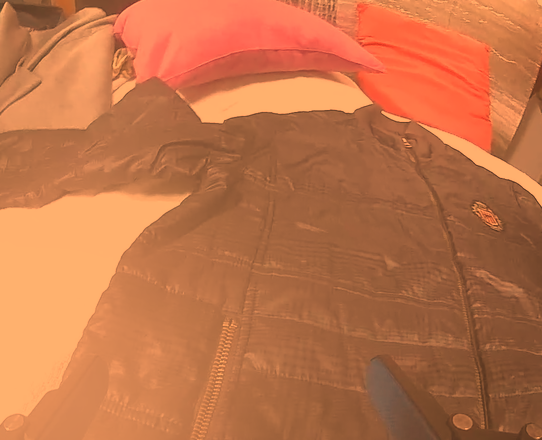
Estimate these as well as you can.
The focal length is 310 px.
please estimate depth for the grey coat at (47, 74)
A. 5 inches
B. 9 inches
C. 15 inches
C.
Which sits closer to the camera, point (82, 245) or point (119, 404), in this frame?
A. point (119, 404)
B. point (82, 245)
A.
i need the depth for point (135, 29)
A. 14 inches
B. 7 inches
A.
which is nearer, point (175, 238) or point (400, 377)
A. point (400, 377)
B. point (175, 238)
A.
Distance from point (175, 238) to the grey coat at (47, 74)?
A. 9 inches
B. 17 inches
B.
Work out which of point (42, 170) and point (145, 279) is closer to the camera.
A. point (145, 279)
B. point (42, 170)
A.
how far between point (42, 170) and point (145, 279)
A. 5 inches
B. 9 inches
B.
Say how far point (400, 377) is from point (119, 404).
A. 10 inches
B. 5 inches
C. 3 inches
B.
